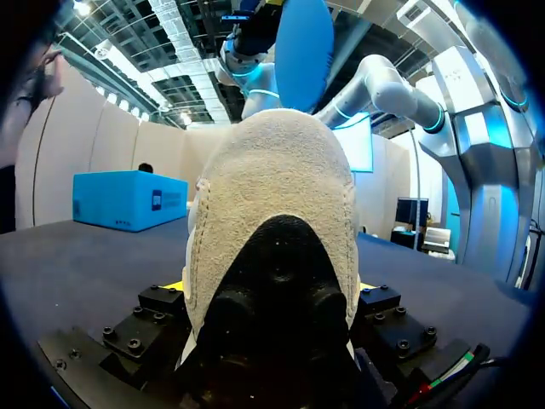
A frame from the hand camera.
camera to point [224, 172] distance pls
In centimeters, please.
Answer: roughly 6.8 centimeters
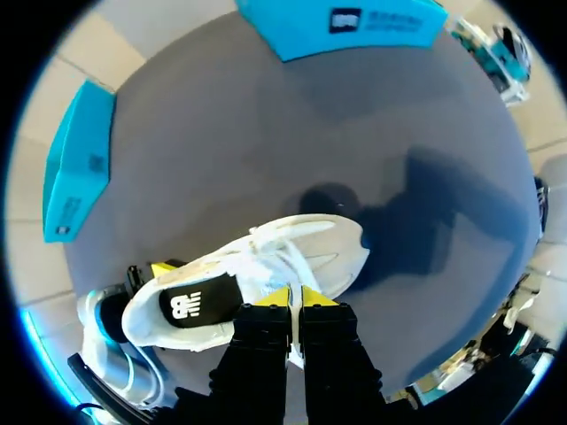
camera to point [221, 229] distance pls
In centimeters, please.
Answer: roughly 22.3 centimeters
